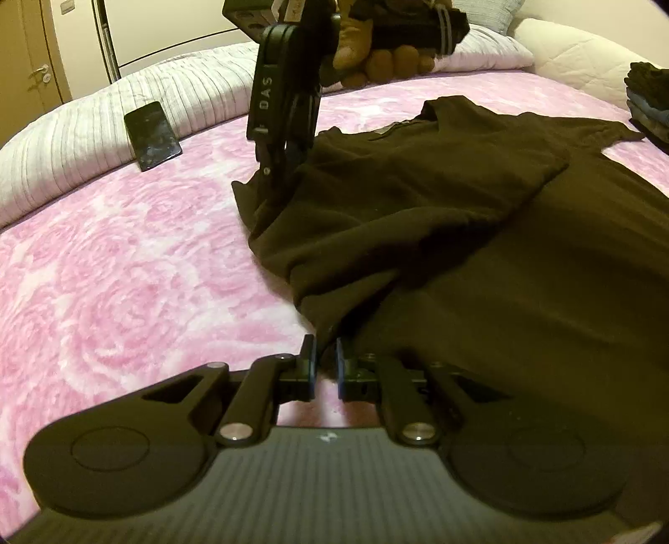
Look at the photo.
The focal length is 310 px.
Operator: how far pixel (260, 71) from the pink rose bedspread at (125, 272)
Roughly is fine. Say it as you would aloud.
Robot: two hundred five millimetres
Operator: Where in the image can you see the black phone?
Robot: (153, 136)
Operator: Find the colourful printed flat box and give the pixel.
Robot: can't see any colourful printed flat box
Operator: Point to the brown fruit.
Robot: not in frame
